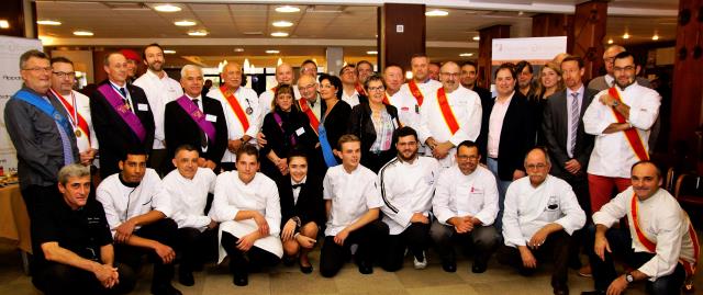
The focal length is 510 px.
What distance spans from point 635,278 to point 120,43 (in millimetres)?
10869

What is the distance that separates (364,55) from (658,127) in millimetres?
11471

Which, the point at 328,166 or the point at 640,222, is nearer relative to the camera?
the point at 640,222

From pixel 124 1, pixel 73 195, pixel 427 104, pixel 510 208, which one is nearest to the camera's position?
pixel 73 195

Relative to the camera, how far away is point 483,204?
3.65 metres

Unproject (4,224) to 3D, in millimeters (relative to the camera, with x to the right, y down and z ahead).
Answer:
(-2285, 507, 3350)

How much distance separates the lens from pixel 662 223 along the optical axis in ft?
9.19

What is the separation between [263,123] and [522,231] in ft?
6.90

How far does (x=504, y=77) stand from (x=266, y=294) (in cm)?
229

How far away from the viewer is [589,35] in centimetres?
687

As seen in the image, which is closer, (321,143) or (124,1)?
(321,143)

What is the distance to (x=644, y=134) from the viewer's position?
3439 millimetres

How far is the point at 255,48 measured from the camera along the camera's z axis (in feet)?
41.5

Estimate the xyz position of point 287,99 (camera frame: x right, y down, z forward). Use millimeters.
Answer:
(-490, -369, 3877)

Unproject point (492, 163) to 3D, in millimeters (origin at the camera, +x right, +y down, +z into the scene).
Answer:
(1098, 128, 3951)

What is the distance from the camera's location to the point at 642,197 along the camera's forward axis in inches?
115

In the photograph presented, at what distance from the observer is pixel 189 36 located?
10.8 metres

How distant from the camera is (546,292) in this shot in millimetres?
3139

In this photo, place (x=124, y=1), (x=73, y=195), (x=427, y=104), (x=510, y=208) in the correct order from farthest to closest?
1. (x=124, y=1)
2. (x=427, y=104)
3. (x=510, y=208)
4. (x=73, y=195)

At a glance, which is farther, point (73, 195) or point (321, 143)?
point (321, 143)

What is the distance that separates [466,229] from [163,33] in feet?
27.8

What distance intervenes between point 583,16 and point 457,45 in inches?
227

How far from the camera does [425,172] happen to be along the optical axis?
373 centimetres
